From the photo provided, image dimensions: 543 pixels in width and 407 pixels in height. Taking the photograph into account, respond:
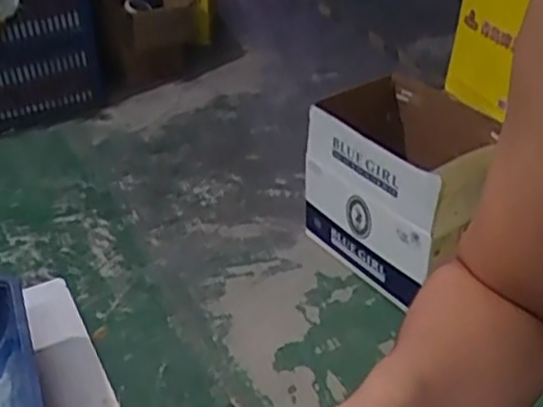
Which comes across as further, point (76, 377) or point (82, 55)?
point (82, 55)

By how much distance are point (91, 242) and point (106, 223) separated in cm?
6.2

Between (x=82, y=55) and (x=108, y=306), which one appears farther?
(x=82, y=55)

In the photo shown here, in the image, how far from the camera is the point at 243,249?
1.53m

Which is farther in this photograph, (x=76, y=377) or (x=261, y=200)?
(x=261, y=200)

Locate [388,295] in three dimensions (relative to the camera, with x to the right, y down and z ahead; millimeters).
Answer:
(229, 180, 1404)

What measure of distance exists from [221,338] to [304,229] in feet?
1.14

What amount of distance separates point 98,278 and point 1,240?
25.7 cm

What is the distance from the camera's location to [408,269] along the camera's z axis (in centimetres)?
130.4

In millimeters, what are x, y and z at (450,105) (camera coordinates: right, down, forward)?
(359, -198, 1444)

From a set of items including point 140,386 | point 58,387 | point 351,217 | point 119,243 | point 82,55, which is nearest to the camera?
point 58,387

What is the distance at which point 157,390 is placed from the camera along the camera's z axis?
124.8 centimetres

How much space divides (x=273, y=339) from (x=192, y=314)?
17.7 cm

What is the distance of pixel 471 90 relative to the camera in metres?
1.37

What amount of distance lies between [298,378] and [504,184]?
0.97m

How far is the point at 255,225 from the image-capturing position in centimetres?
159.5

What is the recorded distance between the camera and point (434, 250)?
4.106ft

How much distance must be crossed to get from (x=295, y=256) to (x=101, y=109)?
76.0cm

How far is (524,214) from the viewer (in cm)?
34.4

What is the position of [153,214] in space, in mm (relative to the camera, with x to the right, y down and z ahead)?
(-273, 25, 1633)

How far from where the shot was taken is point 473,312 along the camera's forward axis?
14.85 inches

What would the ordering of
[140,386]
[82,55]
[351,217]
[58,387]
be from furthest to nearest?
[82,55]
[351,217]
[140,386]
[58,387]

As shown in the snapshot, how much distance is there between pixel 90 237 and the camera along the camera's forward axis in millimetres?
1550
